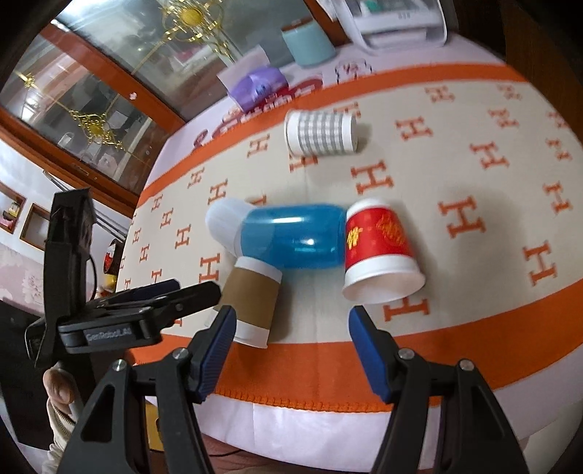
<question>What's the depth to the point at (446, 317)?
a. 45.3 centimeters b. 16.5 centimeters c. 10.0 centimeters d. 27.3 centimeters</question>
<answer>b. 16.5 centimeters</answer>
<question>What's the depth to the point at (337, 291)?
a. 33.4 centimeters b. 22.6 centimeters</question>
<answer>b. 22.6 centimeters</answer>
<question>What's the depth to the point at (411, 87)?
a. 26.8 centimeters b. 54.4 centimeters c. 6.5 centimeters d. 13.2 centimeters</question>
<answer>a. 26.8 centimeters</answer>
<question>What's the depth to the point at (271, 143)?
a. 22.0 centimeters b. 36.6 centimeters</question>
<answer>b. 36.6 centimeters</answer>
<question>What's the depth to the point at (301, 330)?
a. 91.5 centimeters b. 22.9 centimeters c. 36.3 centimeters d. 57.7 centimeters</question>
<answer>b. 22.9 centimeters</answer>
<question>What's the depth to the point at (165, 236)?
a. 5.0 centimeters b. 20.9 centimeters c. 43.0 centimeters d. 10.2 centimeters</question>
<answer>c. 43.0 centimeters</answer>
